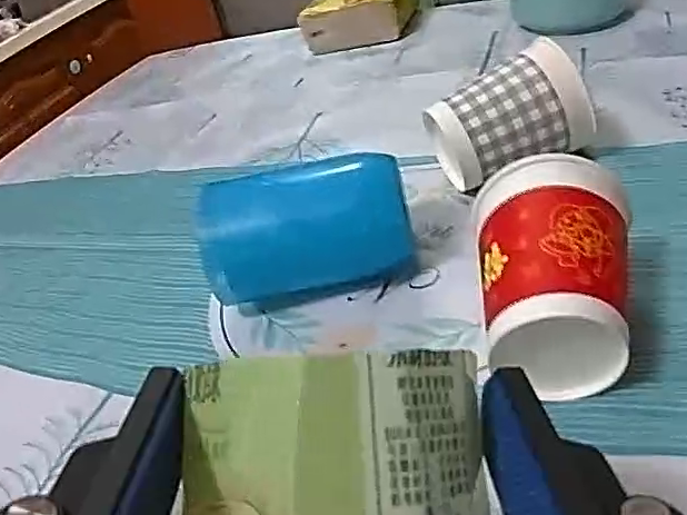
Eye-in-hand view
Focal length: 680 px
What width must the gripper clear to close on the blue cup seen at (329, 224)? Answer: 2.5 inches
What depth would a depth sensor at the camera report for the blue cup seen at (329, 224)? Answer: 12.6 inches
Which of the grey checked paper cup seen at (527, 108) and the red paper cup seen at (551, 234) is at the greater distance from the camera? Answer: The grey checked paper cup
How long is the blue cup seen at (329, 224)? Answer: 4.0 inches
